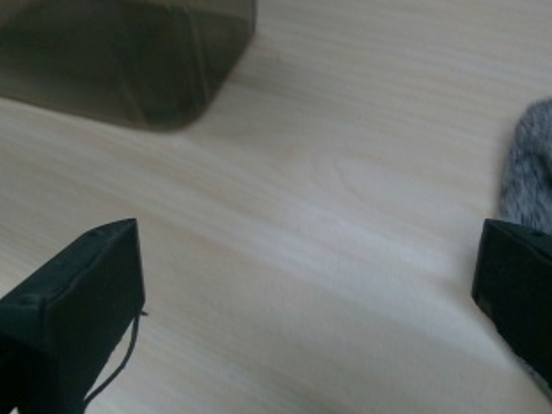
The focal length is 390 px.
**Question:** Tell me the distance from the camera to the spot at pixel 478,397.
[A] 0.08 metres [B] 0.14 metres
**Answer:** B

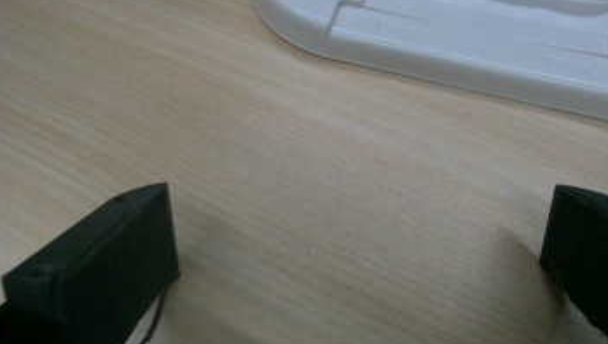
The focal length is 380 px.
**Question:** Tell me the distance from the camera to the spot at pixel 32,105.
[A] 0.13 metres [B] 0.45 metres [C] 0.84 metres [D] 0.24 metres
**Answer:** A

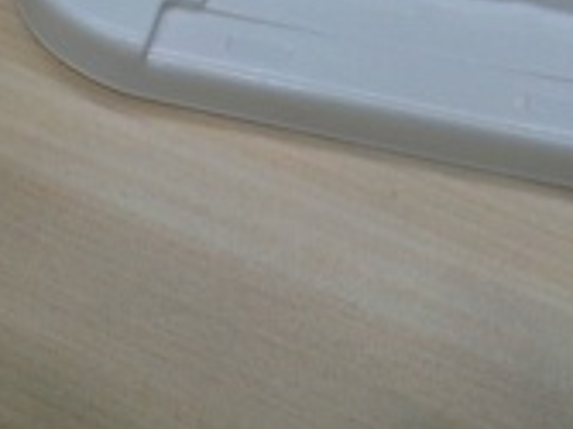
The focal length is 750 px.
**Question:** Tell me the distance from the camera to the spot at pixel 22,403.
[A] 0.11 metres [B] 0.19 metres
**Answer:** A

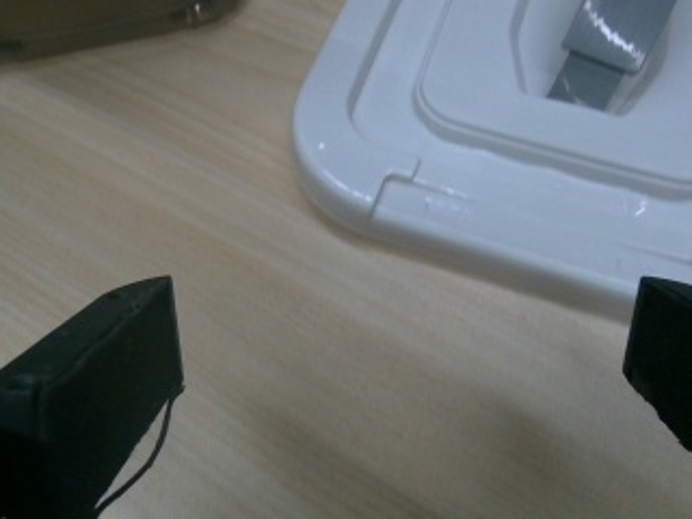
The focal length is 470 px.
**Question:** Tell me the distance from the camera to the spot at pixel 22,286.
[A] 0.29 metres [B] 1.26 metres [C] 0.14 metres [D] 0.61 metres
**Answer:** C

